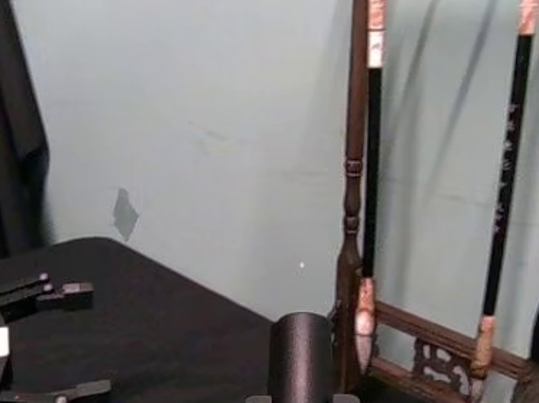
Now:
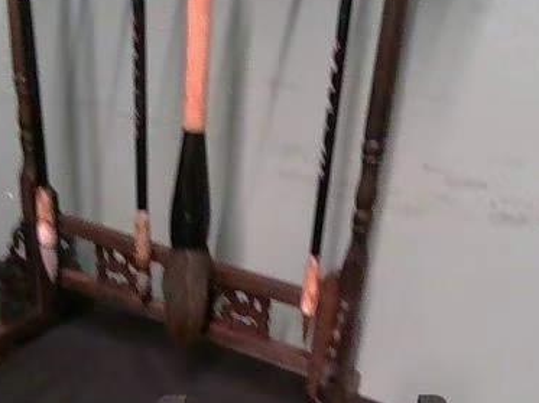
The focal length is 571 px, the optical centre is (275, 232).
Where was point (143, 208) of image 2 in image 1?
[490, 312]
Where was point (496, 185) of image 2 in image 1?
out of view
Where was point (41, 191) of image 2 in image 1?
[366, 281]
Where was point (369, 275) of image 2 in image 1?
out of view
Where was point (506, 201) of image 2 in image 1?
out of view
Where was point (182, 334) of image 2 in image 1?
out of view
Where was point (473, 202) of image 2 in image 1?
out of view
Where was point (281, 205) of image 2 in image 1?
out of view
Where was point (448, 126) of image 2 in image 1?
out of view
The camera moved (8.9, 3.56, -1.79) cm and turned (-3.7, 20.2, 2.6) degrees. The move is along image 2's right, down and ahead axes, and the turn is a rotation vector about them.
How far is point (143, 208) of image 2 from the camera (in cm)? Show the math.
In image 1: (490, 312)
Lens distortion: small
Corrected for the turn = (490, 312) rotated by (3.7, -20.2, -2.6) degrees = (281, 266)
Shift in x = 281 − 143 = 138 px
Pixels from centre = 281 − 275 = 6 px
Depth = (focal length × move right − pixels from centre × move ahead) / shift = (571 × 8.9 − 6 × (-1.79)) / 138 = (5081.9 − (-10.74)) / 138 = 5092.64 / 138 = 36.9 cm
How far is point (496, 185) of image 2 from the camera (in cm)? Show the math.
In image 1: out of view, so can't triangulate
Depth ≈ 32.5 cm
